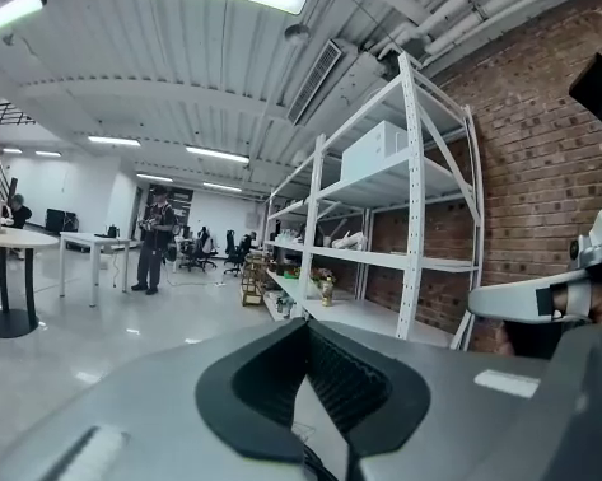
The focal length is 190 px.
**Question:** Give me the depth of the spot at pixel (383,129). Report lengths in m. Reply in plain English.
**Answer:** I'd estimate 0.8m.

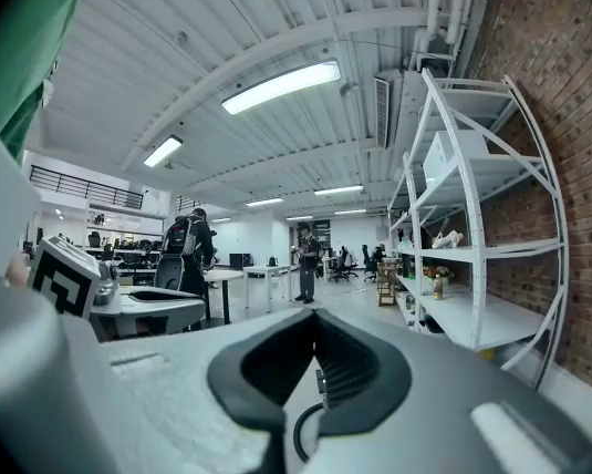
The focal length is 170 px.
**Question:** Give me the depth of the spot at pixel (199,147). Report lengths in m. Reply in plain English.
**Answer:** I'd estimate 2.6m.

